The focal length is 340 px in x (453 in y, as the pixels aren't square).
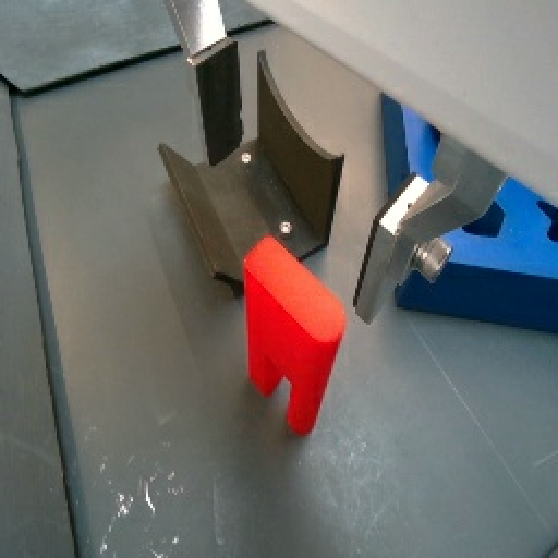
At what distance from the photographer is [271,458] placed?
0.717ft

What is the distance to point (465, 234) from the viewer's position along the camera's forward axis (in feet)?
0.789

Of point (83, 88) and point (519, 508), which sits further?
point (83, 88)

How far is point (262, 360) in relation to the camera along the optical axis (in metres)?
0.204

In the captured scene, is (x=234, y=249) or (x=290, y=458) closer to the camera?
(x=290, y=458)

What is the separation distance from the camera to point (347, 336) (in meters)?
0.259

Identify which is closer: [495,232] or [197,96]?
[197,96]

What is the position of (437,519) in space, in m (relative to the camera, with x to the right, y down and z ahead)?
(0.100, 0.110, 0.206)

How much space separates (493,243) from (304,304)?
0.168m

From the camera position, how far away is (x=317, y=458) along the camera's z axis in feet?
0.720

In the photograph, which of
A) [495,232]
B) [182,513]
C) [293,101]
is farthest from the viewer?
[293,101]

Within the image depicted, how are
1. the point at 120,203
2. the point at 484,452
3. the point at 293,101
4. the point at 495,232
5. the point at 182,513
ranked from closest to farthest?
the point at 182,513, the point at 484,452, the point at 495,232, the point at 120,203, the point at 293,101

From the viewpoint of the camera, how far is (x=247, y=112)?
37.7 centimetres

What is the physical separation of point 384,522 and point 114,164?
1.066 feet

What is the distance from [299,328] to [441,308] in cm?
16.6

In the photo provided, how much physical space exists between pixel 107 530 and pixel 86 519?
15mm

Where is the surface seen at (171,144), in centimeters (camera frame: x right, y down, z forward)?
(-10.5, -10.4, 35.0)

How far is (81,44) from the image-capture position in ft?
1.275

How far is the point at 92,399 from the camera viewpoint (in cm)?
23.2

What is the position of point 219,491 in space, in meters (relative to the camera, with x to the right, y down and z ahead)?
(-0.033, 0.099, 0.209)

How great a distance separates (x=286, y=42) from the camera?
0.446m

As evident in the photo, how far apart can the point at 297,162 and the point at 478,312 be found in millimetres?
169

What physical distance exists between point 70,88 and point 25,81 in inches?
1.75
